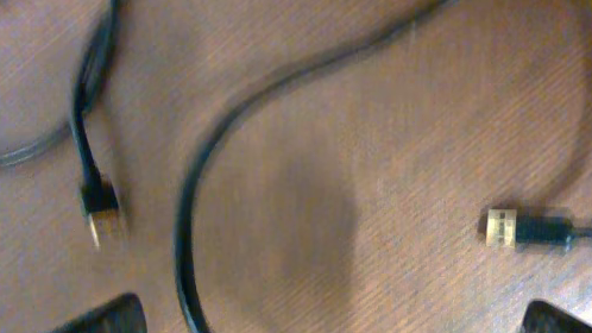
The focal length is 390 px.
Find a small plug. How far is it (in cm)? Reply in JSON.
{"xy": [99, 195], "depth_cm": 19.2}
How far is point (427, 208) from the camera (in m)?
0.175
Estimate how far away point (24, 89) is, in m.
0.220
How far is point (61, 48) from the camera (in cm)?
22.0
